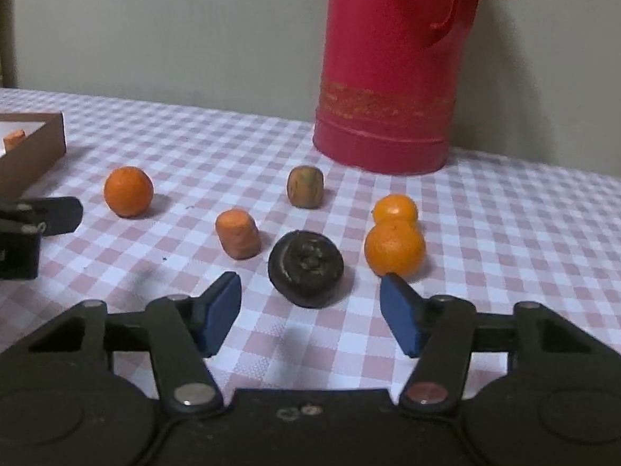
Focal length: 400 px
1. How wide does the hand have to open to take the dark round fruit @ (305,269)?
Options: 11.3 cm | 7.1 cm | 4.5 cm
4.5 cm
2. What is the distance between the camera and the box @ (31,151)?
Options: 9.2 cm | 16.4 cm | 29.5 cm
29.5 cm
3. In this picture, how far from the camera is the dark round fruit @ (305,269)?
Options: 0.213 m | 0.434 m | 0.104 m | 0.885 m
0.213 m
